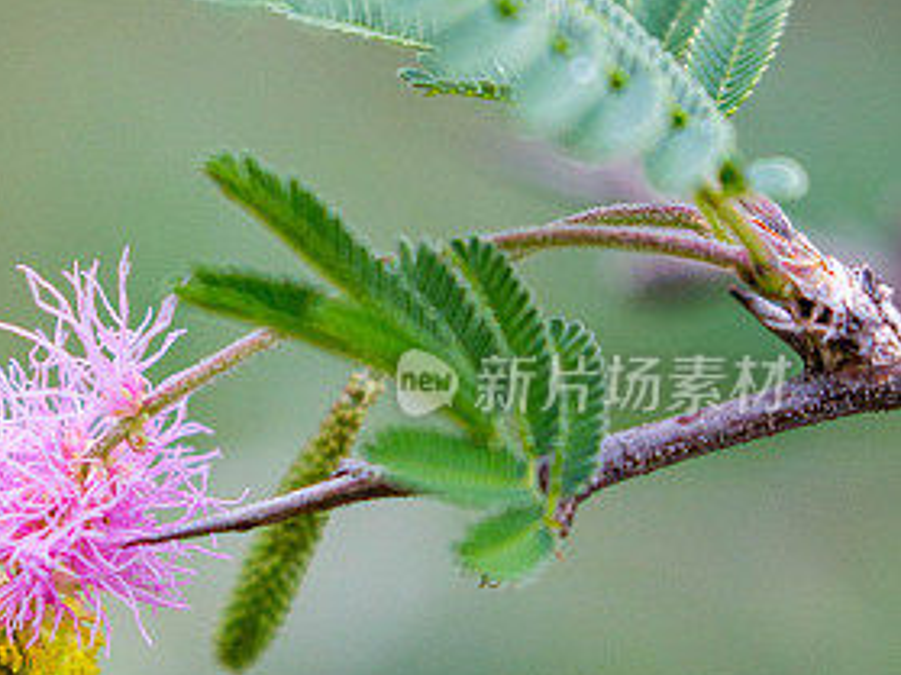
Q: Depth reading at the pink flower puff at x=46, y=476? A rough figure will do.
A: 164 mm
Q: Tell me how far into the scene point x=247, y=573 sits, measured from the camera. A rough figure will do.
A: 166 mm
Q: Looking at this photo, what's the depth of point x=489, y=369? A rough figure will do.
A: 159 mm
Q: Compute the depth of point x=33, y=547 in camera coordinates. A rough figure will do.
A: 160 mm
